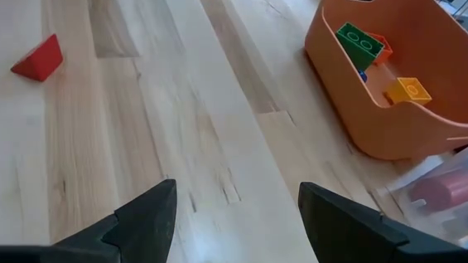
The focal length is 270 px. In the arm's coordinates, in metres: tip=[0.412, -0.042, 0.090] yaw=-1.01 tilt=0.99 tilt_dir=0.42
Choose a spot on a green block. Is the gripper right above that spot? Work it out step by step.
Green block: at (362, 46)
Going straight down, the gripper lands at: (201, 249)
Gap right in the image ≈ 0.171 m
Gap up in the image ≈ 0.222 m
Image right, in the arm's axes = (cos(yaw), sin(yaw)) = (cos(-1.01), sin(-1.01)) = (0.532, -0.847)
Image up, in the arm's axes = (-sin(yaw), cos(yaw)) = (0.847, 0.532)
Move = gap right * image right + gap up * image up = 0.171 * (0.532, -0.847) + 0.222 * (0.847, 0.532) = (0.279, -0.027) m
Goal = tip + move = (0.412, -0.042) + (0.279, -0.027) = (0.691, -0.069) m
Length of the move = sqrt(0.279^2 + (-0.027)^2) = 0.280 m
Lined up (within 0.02 m)? 0.280 >= 0.02, so no
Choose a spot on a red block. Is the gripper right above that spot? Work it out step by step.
Red block: at (40, 62)
Going straight down, the gripper lands at: (201, 249)
Gap right in the image ≈ -0.139 m
Gap up in the image ≈ 0.129 m
Image right, in the arm's axes = (cos(yaw), sin(yaw)) = (cos(-1.01), sin(-1.01)) = (0.532, -0.847)
Image up, in the arm's axes = (-sin(yaw), cos(yaw)) = (0.847, 0.532)
Move = gap right * image right + gap up * image up = -0.139 * (0.532, -0.847) + 0.129 * (0.847, 0.532) = (0.035, 0.186) m
Goal = tip + move = (0.412, -0.042) + (0.035, 0.186) = (0.447, 0.144) m
Length of the move = sqrt(0.035^2 + 0.186^2) = 0.189 m
Lined up (within 0.02 m)? 0.189 >= 0.02, so no
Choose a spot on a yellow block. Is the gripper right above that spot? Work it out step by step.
Yellow block: at (406, 90)
Going straight down, the gripper lands at: (201, 249)
Gap right in the image ≈ 0.219 m
Gap up in the image ≈ 0.174 m
Image right, in the arm's axes = (cos(yaw), sin(yaw)) = (cos(-1.01), sin(-1.01)) = (0.532, -0.847)
Image up, in the arm's axes = (-sin(yaw), cos(yaw)) = (0.847, 0.532)
Move = gap right * image right + gap up * image up = 0.219 * (0.532, -0.847) + 0.174 * (0.847, 0.532) = (0.264, -0.093) m
Goal = tip + move = (0.412, -0.042) + (0.264, -0.093) = (0.676, -0.135) m
Length of the move = sqrt(0.264^2 + (-0.093)^2) = 0.280 m
Lined up (within 0.02 m)? 0.280 >= 0.02, so no
